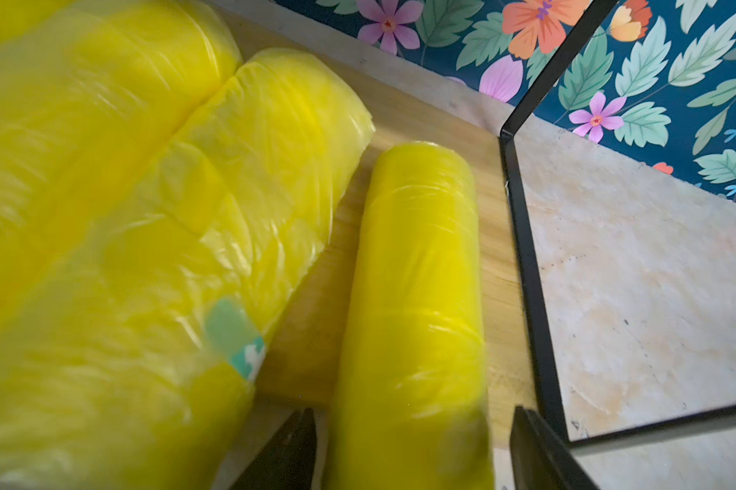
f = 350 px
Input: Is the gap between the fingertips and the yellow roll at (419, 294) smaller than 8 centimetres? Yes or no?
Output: yes
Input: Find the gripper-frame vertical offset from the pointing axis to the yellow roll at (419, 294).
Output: up by 2.3 centimetres
